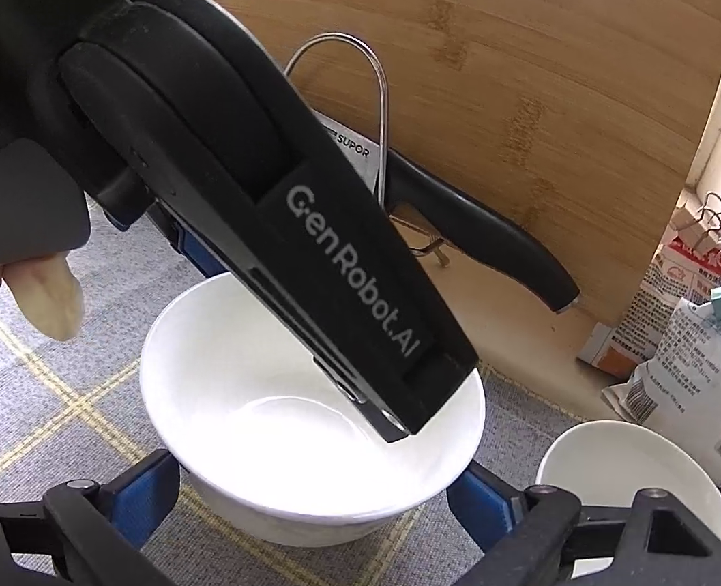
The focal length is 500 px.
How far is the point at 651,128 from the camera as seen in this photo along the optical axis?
0.24 meters

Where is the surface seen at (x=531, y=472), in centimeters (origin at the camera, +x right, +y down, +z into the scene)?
(8.7, 8.7, 23.2)

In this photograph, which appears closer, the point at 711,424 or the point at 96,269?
the point at 711,424

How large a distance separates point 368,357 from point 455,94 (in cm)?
23.9

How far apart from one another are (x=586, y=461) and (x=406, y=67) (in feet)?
0.76

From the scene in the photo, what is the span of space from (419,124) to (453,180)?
0.126 feet

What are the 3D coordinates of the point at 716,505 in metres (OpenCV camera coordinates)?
(0.160, 0.087, 0.168)

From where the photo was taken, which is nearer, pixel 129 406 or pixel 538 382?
pixel 129 406

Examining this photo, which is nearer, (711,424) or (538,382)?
(711,424)

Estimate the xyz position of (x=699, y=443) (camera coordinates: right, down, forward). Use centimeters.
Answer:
(19.5, 7.8, 23.2)

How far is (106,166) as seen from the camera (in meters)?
0.09

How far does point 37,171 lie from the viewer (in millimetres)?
87

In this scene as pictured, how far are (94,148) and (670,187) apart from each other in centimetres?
27.0

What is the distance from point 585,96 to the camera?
0.25 meters

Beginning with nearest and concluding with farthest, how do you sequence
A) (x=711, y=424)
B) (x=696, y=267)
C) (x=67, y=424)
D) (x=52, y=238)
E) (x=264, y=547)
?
(x=52, y=238), (x=264, y=547), (x=67, y=424), (x=711, y=424), (x=696, y=267)

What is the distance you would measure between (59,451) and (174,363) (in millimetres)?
95

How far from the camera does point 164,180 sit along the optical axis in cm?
7.0

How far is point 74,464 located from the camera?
18.0 centimetres

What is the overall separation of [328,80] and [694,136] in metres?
0.22

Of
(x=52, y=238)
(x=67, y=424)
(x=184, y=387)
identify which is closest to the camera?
(x=52, y=238)

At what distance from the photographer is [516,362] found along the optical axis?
0.981 feet

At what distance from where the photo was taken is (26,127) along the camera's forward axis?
0.250ft

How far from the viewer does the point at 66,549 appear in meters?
0.07
